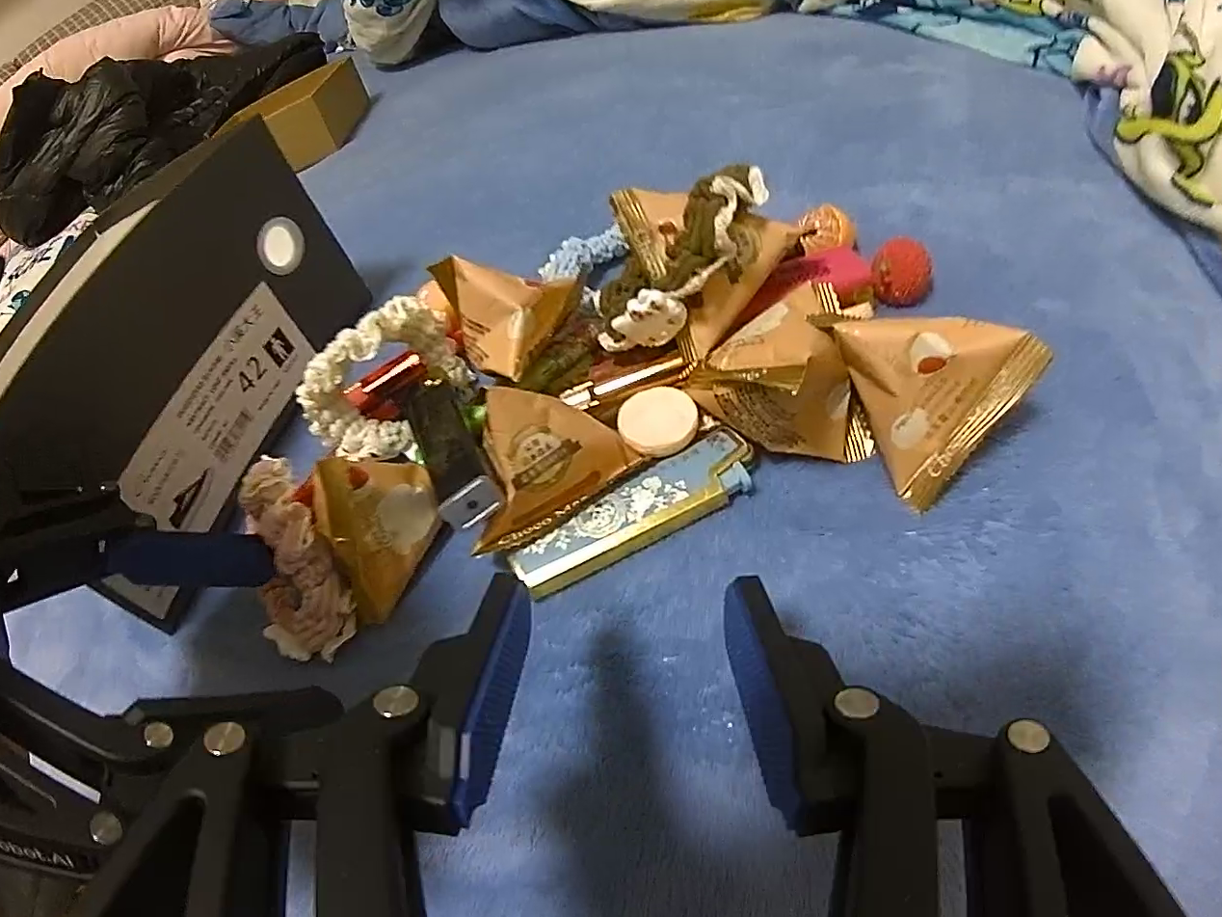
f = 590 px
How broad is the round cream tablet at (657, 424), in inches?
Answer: about 1 inch
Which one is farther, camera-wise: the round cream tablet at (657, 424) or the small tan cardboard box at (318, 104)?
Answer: the small tan cardboard box
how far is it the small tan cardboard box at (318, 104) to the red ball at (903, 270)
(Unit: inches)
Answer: about 24 inches
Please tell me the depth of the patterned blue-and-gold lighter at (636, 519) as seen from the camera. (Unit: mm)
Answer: about 166 millimetres
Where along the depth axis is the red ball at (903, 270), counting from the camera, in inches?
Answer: about 7 inches
